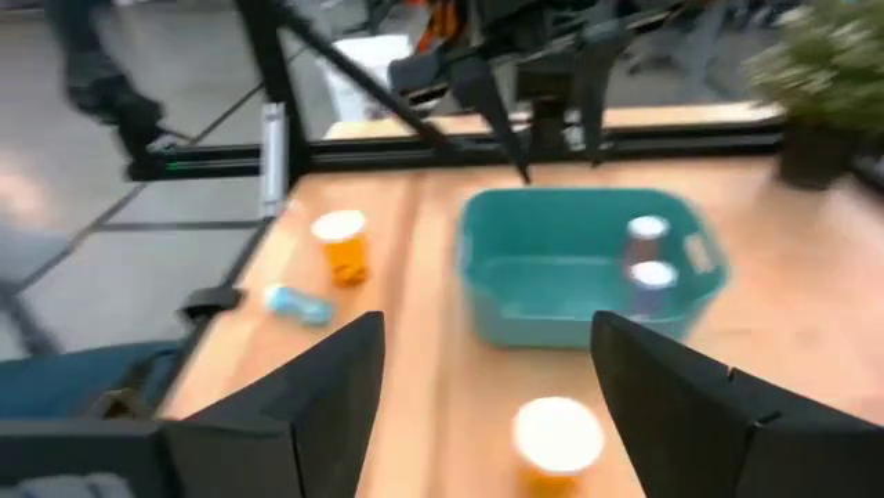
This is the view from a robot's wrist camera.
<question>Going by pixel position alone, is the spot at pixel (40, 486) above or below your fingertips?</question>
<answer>below</answer>
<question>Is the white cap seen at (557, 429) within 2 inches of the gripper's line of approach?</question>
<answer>no</answer>
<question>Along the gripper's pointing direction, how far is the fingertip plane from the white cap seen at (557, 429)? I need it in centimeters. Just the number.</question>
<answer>10.6</answer>
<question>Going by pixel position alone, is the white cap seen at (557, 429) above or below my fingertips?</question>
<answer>below</answer>
